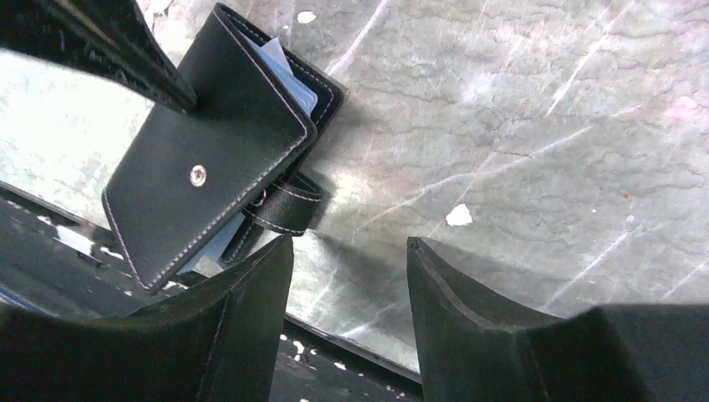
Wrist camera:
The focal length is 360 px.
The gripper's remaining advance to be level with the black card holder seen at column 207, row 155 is 2.8 cm.
